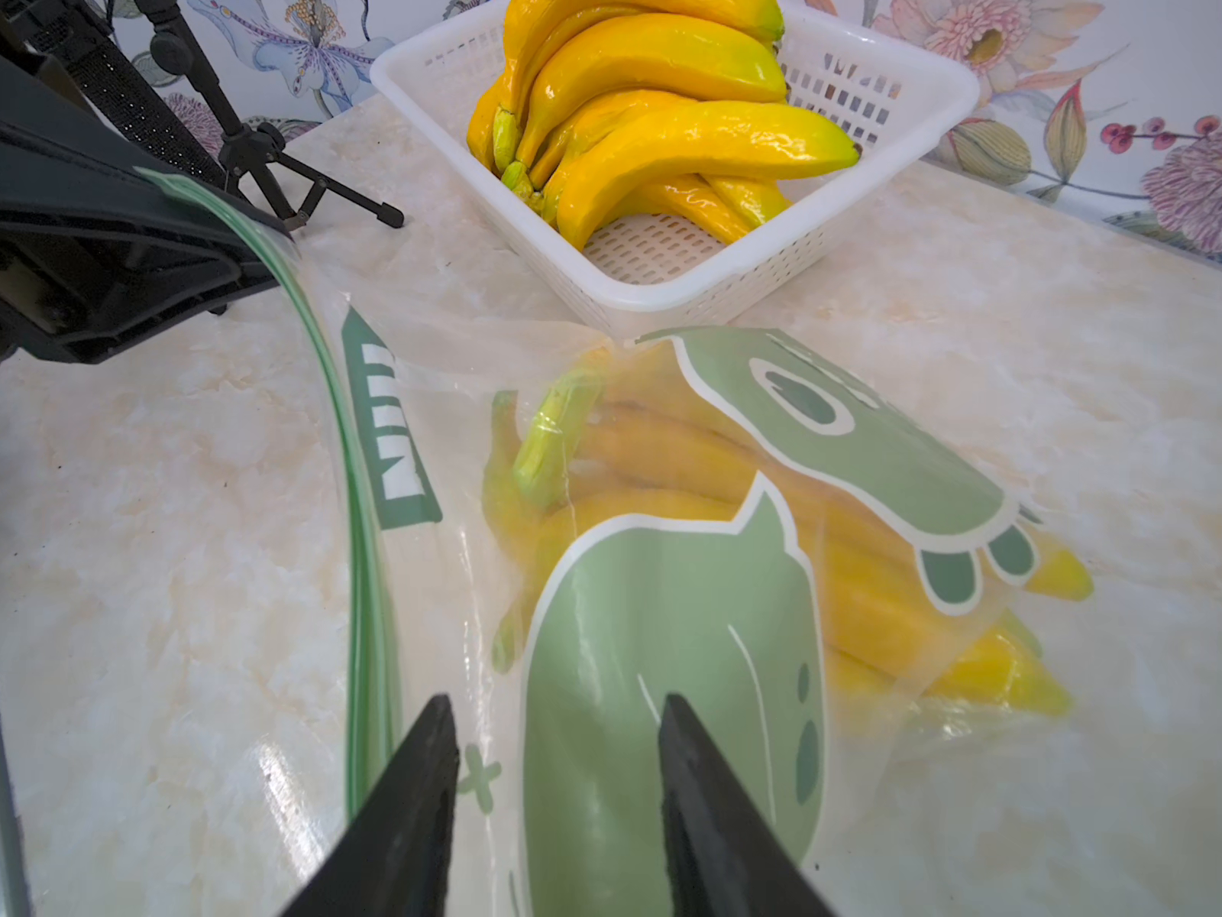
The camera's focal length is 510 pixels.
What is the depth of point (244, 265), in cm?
13.8
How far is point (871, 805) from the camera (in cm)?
21.5
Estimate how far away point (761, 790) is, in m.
0.122
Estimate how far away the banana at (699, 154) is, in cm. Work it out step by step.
True size ≈ 15.7 cm
Opposite edges: (559, 198), (822, 116)
Apparent size = sqrt((822 - 559)^2 + (198 - 116)^2) = 275 px
Distance from the camera = focal length * true size / apparent size = 510 * 15.7 / 275 = 29.1 cm
